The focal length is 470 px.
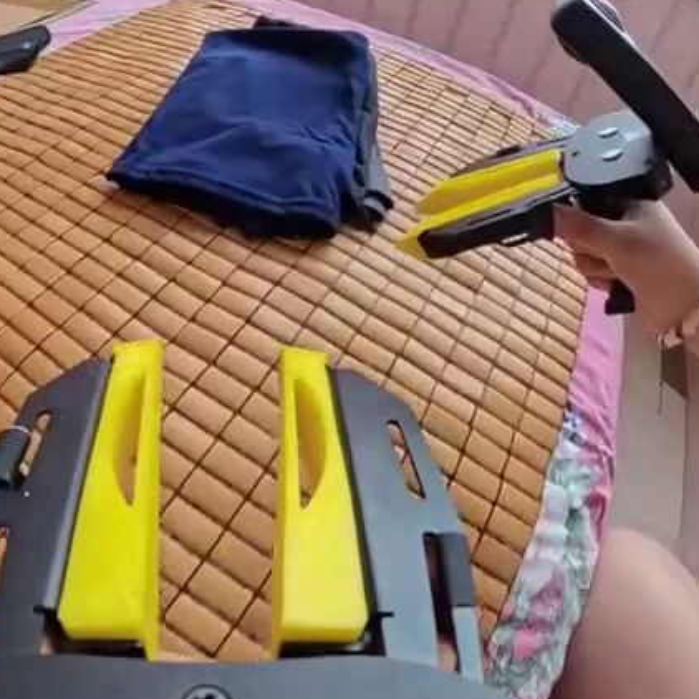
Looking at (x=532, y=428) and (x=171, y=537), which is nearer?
(x=171, y=537)

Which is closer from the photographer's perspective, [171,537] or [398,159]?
[171,537]

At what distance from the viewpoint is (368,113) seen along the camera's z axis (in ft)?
2.06

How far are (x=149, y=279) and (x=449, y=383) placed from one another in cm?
32.5

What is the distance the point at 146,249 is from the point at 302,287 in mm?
174

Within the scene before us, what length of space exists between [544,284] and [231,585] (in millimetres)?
520

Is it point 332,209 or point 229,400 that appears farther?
point 332,209

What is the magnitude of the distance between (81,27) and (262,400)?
92.2cm

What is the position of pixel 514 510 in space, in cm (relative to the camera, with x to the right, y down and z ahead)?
(16.1, 14.9, 42.8)

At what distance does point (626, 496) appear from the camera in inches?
52.58

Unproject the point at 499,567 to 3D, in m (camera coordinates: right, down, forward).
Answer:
(0.142, 0.191, 0.396)

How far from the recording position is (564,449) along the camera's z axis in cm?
48.7

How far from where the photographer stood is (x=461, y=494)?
1.378 feet

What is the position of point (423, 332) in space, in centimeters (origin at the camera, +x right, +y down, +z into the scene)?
(7.9, -1.8, 50.5)

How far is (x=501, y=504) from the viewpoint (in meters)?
0.43

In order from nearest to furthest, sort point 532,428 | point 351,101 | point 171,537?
point 171,537 < point 532,428 < point 351,101

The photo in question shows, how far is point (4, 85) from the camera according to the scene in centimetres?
57.7

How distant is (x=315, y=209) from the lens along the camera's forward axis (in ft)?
1.68

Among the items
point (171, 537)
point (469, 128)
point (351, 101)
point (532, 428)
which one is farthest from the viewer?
point (469, 128)

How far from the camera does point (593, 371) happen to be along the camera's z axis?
1.838 feet

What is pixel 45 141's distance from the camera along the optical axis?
520 mm

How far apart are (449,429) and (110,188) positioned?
1.558 ft
